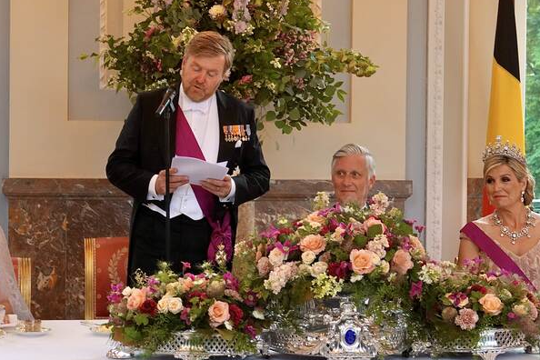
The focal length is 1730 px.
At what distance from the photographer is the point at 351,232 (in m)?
4.34

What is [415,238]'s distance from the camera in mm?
4449

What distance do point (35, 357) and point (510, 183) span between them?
295 centimetres

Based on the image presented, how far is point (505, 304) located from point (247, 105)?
277 centimetres

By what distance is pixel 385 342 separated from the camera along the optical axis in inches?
173

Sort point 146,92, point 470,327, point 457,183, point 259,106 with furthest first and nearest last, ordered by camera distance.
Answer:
point 457,183 → point 259,106 → point 146,92 → point 470,327

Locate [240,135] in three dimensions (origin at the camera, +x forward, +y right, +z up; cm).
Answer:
(696, -12, 18)

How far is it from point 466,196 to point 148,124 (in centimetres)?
348

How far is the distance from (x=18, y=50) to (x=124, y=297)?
511 centimetres

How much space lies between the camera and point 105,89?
31.0 ft

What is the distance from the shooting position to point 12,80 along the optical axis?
9304mm

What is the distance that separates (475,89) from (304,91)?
2.43 m

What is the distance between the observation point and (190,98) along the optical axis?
683cm

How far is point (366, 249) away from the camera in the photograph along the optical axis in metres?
4.26

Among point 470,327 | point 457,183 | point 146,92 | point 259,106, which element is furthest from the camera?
point 457,183

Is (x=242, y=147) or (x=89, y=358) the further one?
(x=242, y=147)

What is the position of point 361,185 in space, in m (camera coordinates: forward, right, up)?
(7.58, 0.40, -0.03)

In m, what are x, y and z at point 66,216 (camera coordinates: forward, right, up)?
(9.33, -1.10, -0.20)

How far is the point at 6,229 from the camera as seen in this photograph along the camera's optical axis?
9491 mm

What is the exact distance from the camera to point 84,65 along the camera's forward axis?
9448mm

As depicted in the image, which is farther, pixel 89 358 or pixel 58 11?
pixel 58 11

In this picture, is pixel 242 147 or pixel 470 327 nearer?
pixel 470 327

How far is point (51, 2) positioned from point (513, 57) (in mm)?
2544
